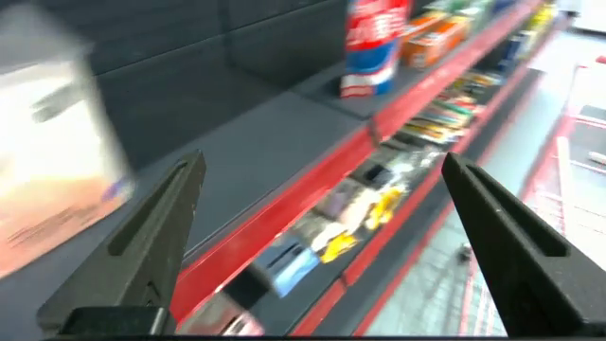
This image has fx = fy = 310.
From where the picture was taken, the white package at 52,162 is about 10.3 inches away.
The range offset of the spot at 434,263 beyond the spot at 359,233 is 20.6 inches.
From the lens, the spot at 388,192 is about 32.4 inches away.
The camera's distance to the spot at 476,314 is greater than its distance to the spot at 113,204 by 32.8 inches.
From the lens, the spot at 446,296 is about 48.5 inches away.
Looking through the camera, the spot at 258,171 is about 13.9 inches away.
